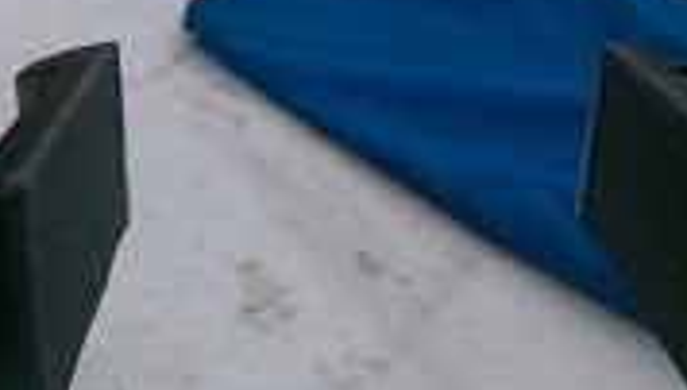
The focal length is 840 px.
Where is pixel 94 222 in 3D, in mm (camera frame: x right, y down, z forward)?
(-28, 3, 93)

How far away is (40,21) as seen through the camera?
280 millimetres

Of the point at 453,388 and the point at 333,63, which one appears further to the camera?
the point at 333,63

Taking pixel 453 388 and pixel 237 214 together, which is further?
pixel 237 214

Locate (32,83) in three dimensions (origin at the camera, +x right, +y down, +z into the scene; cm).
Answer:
(-3.6, -1.3, 9.4)

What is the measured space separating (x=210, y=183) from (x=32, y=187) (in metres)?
0.165

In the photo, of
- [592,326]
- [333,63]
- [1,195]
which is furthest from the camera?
[333,63]

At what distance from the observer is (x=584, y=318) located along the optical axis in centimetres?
23.0

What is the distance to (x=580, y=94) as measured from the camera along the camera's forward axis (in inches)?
11.44

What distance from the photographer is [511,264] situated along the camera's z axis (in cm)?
23.8

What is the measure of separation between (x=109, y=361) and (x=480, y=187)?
0.381ft

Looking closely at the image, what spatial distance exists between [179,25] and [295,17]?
1.65 inches

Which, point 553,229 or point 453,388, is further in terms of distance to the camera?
point 553,229

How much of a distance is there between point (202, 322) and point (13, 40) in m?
0.129

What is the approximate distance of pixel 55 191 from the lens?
8.1 centimetres

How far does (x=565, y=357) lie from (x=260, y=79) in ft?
0.409

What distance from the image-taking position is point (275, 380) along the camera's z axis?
20.0 centimetres

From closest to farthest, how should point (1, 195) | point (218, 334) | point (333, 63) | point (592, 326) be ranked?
1. point (1, 195)
2. point (218, 334)
3. point (592, 326)
4. point (333, 63)

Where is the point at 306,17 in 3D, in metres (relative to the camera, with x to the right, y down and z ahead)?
(-0.014, -0.065, 0.300)

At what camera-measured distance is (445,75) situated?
285mm

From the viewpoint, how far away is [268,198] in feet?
0.786

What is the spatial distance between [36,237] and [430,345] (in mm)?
150

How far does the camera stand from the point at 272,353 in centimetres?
20.4
